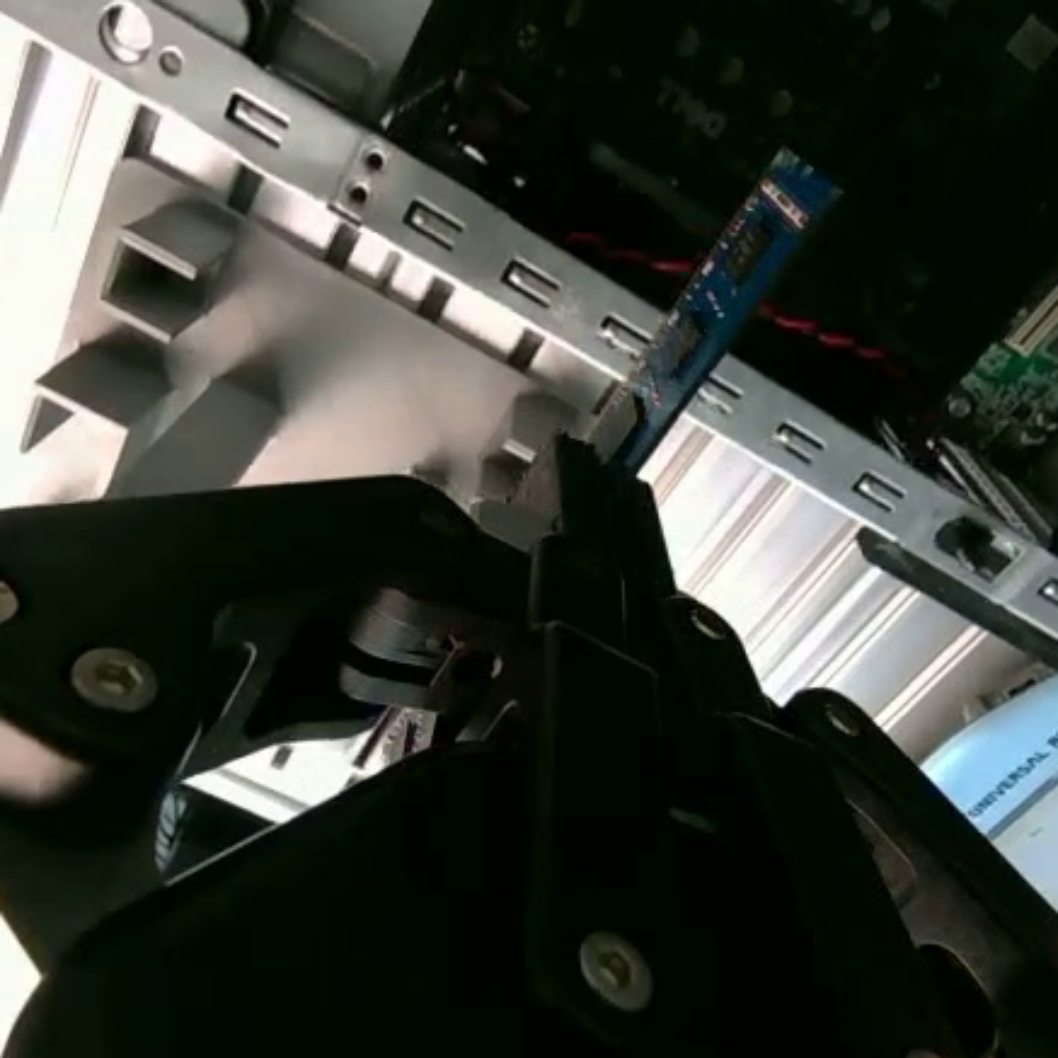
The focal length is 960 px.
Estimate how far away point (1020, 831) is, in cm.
44.9
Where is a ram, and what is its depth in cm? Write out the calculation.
Position in the image: (729, 274)
Edges: (606, 453), (812, 168)
Size in the image = sqrt((812 - 606)^2 + (453 - 168)^2) = 352 px
True size ≈ 5.2 cm
Depth = focal length * true size / size in the image = 960 * 5.2 / 352 = 14.2 cm
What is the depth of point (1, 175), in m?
0.350
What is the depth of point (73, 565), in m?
0.085
